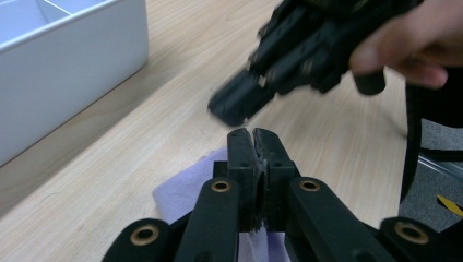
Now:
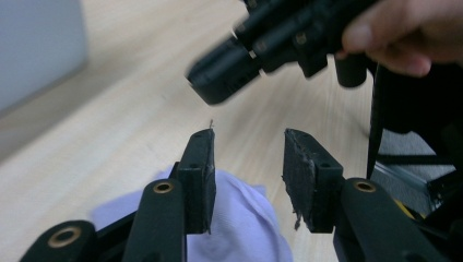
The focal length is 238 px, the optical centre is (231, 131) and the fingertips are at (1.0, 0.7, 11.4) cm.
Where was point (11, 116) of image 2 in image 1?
[95, 106]
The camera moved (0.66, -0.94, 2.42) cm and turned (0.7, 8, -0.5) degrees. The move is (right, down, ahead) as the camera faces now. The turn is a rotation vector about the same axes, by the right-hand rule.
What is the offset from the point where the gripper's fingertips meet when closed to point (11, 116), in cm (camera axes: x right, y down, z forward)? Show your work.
Same point in image 1: (95, 106)
Lens distortion: small
With the camera's turn undone = (95, 106) rotated by (-0.7, -8, 0.5) degrees = (47, 105)
Shift in x = 47 - 11 = 36 px
Pixels from centre = 47 - 231 = -184 px
Depth = (focal length · move right - pixels from centre · move ahead) / shift = (238 · 0.66 - (-184) · 2.42) / 36 = (157.08 - (-445.28)) / 36 = 602.36 / 36 = 16.7 cm
Right of the camera ≈ -15.6 cm
Down from the camera ≈ -1.1 cm
Offset = (right, down, depth) - fingertips = (-15.6, -1.1, 16.7) - (1.0, 0.7, 11.4) = (-16.6, -1.8, 5.3) cm
Between the fingers? no
